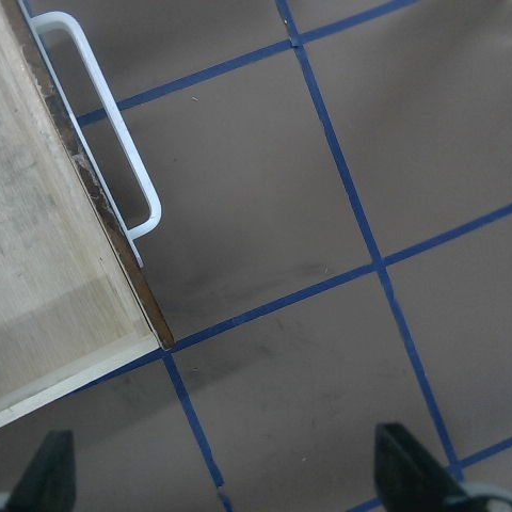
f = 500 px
Tell me which way, left or right, the TCP should go for the handle near (56, 20). Reply in plain English.
The side of the gripper that the handle near (56, 20) is on is the left.
In this picture, how far from the camera is the handle near (56, 20)? No need to be exact. Reply in plain English.
The camera is separated from the handle near (56, 20) by 335 mm.
